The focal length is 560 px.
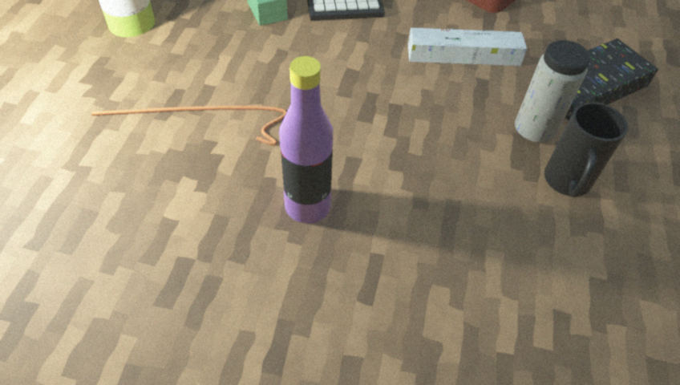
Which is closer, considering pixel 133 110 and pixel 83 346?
pixel 83 346

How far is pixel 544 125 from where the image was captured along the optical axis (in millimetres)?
783

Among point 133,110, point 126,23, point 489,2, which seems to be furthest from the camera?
point 489,2

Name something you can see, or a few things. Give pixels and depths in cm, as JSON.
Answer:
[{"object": "mug", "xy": [584, 148], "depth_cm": 69.1}, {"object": "box", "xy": [466, 46], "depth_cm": 89.0}, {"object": "jar", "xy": [552, 90], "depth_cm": 73.4}]

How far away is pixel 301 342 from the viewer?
62.2 cm

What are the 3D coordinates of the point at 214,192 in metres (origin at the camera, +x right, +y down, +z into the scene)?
(-0.166, 0.001, 0.743)

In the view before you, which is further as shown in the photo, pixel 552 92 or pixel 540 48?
pixel 540 48

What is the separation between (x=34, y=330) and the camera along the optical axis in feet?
2.035

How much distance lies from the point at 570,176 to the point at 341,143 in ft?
1.019

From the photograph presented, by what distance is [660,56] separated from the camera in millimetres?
947

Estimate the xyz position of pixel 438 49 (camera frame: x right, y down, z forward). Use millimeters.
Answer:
(156, -228, 895)

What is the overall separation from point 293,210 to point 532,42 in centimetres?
53.8

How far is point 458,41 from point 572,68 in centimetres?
23.3

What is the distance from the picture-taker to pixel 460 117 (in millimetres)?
843

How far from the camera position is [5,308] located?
635 mm

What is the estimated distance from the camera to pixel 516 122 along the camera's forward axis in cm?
82.6

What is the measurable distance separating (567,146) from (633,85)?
24.9 centimetres

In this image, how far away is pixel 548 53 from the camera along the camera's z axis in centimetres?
71.9
